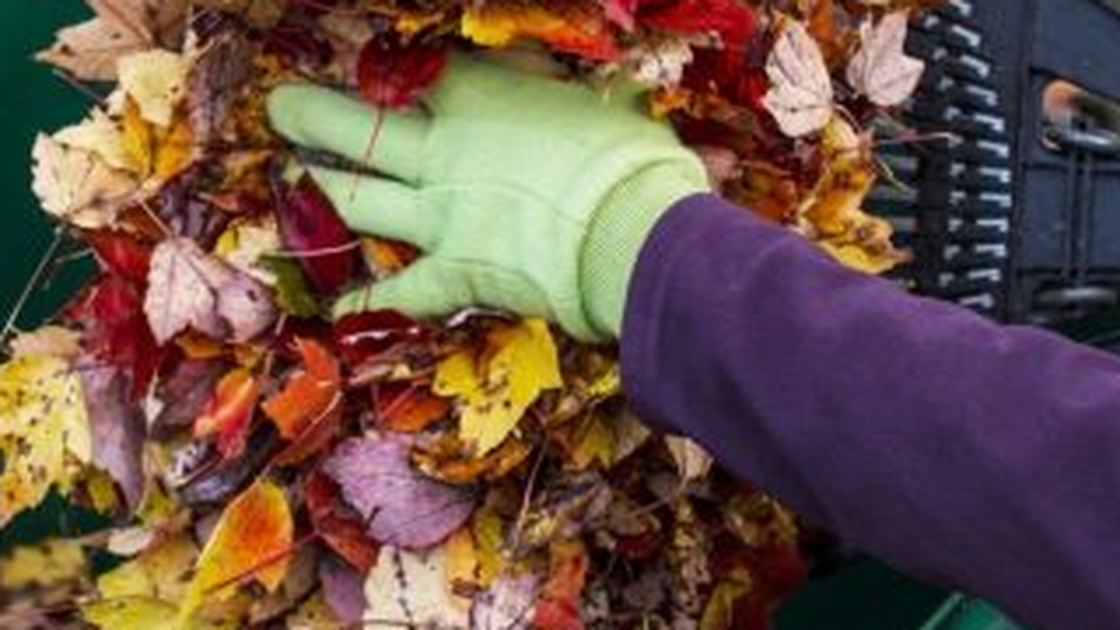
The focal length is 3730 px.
how far away is the green gardening glove near (498, 190) from the camera in this shot -> ~1.33 m.
